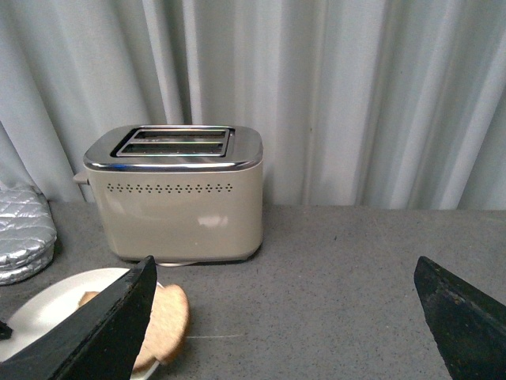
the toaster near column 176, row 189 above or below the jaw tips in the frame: above
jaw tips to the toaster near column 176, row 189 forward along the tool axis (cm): 29.3
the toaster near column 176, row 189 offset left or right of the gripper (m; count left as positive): 0.112
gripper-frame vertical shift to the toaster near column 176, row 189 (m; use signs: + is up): -0.137
